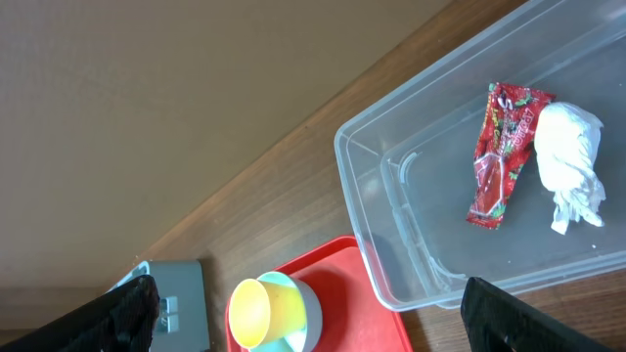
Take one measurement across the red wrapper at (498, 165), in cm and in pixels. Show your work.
Physical size ≈ 13.4 cm
Edges: (480, 225), (523, 87)
Size in the image = sqrt((523 - 480)^2 + (225 - 87)^2) = 145 px
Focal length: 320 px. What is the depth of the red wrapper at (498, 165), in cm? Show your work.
Depth = focal length * physical size / size in the image = 320 * 13.4 / 145 = 29.6 cm
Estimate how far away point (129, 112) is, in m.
0.416
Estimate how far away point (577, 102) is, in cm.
28.3
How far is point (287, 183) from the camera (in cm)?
51.4
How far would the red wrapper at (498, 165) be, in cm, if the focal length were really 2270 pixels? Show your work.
Depth = focal length * physical size / size in the image = 2270 * 13.4 / 145 = 209.8 cm
